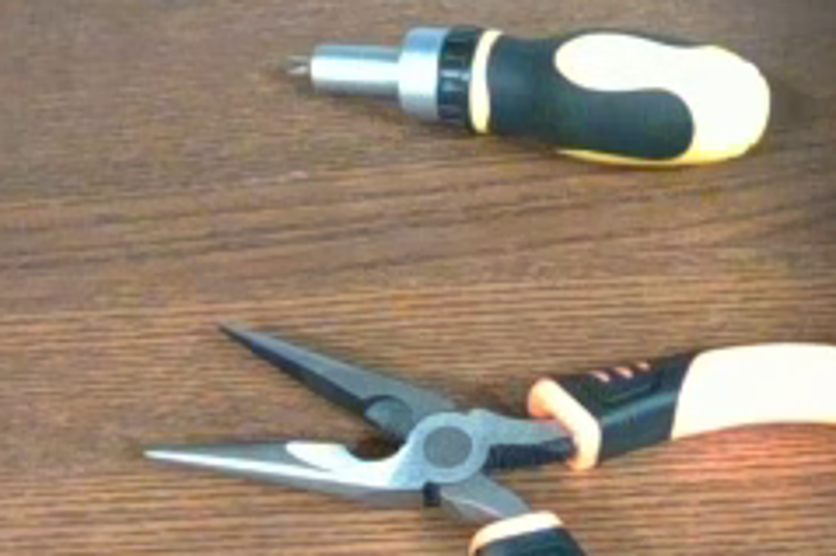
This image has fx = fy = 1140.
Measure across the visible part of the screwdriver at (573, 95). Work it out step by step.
Physical span ~ 11.1 cm
Edges: (312, 84), (766, 104)
Span in pixels = sqrt((766 - 312)**2 + (104 - 84)**2) = 454 px
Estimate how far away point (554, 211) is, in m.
0.269
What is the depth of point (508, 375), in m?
0.243
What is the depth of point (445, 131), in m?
0.285
